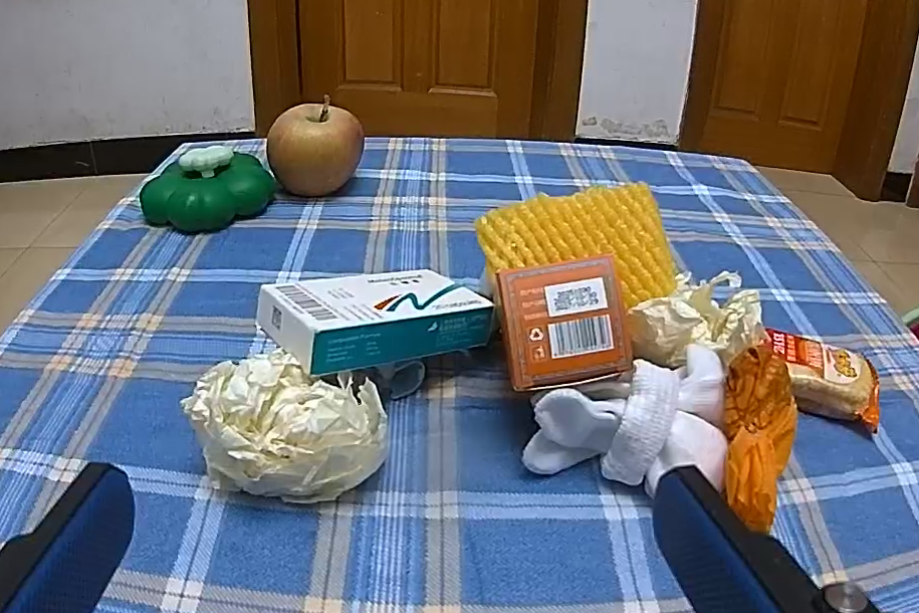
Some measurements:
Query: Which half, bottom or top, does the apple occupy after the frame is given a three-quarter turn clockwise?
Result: bottom
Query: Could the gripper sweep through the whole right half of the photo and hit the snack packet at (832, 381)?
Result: yes
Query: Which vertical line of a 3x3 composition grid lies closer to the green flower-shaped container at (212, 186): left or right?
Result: left
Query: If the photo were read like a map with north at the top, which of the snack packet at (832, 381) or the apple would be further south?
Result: the snack packet
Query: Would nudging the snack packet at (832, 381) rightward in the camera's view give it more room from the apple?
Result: yes
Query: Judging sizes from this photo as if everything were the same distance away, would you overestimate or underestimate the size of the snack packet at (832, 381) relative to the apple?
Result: overestimate
